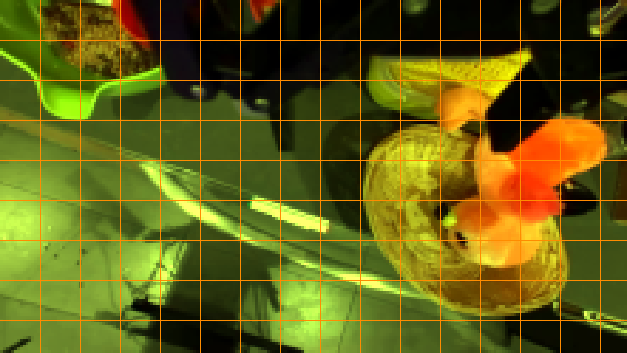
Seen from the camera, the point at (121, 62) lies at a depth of 43.7 centimetres.
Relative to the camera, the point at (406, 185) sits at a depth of 49.8 centimetres.
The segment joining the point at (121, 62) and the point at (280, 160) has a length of 22.7 centimetres.
